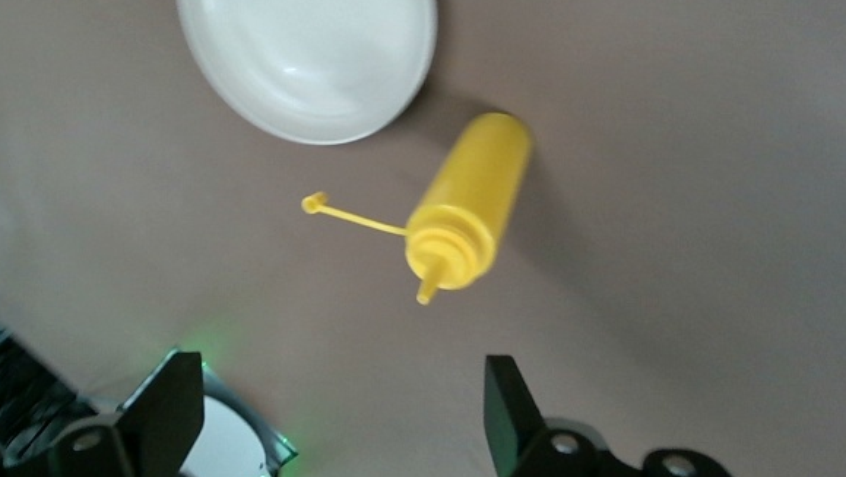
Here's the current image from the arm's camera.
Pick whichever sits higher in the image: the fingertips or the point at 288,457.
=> The fingertips are higher in the image.
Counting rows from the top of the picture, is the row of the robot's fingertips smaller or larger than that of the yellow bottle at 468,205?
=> The row number is larger for the robot's fingertips.
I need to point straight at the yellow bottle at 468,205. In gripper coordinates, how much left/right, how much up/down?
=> The in-plane displacement from the gripper axis to the yellow bottle at 468,205 amounts to 5.5cm to the right and 2.5cm up.
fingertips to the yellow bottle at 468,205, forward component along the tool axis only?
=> Still 13.5cm.
